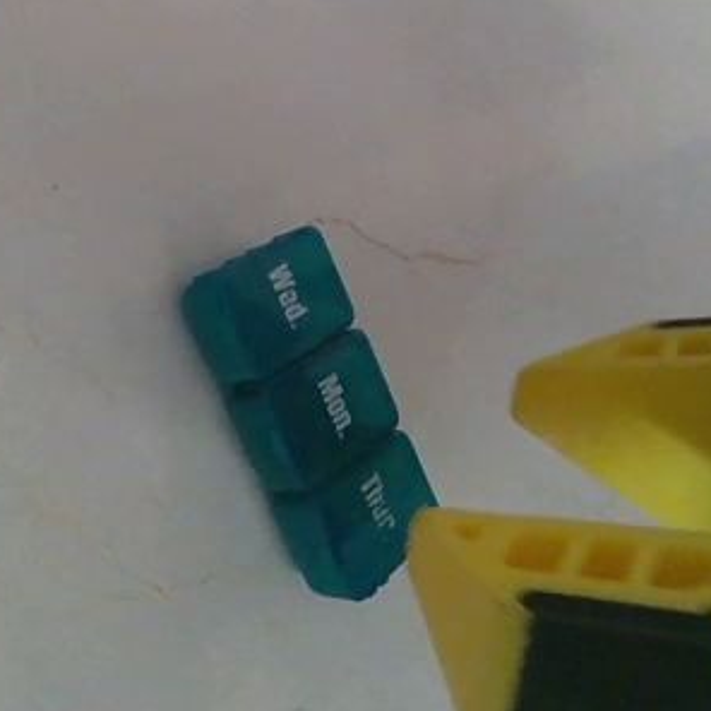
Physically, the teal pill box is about 4.1 cm in length.
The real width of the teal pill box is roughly 2.9 cm.
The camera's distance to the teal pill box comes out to 22.7 cm.
